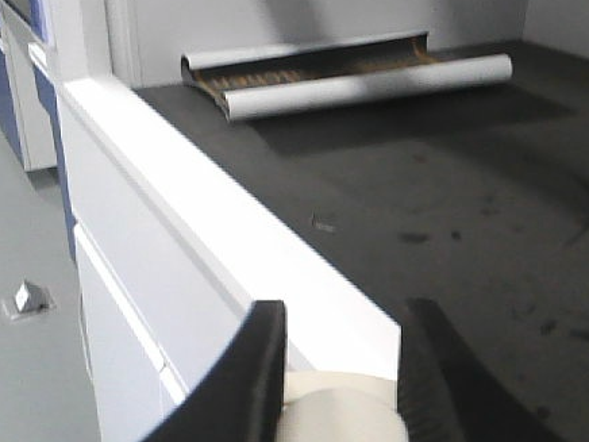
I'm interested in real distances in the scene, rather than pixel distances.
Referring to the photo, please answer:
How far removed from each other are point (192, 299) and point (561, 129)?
0.478 m

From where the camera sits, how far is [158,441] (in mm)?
81

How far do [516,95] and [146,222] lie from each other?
1.723ft

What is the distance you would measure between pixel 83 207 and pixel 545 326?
2.315 feet

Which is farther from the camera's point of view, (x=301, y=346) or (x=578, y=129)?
(x=578, y=129)

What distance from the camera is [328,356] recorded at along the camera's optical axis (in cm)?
39.4

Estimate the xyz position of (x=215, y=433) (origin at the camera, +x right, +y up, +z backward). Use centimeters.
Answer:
(-0.9, -2.5, -8.3)

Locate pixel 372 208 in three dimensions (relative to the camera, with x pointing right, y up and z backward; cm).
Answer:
(6.9, 1.0, -59.0)

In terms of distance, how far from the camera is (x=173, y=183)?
0.604m

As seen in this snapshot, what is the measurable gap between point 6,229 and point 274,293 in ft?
6.737

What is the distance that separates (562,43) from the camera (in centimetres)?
111.0

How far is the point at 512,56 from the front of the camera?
1078mm

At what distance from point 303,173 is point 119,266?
0.314m

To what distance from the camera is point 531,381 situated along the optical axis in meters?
0.395

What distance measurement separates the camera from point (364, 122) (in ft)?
2.584

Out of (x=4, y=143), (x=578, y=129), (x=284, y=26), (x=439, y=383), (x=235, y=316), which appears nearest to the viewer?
(x=439, y=383)

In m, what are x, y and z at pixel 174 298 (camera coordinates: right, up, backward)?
(-0.114, -0.074, -0.657)

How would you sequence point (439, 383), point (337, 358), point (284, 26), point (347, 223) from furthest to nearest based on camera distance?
point (284, 26) > point (347, 223) > point (337, 358) > point (439, 383)

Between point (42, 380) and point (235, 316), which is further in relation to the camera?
point (42, 380)

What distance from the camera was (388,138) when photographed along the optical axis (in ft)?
2.432

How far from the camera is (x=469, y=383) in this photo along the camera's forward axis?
93 millimetres

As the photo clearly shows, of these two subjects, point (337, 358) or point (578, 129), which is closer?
point (337, 358)

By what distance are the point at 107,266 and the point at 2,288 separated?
1.209m
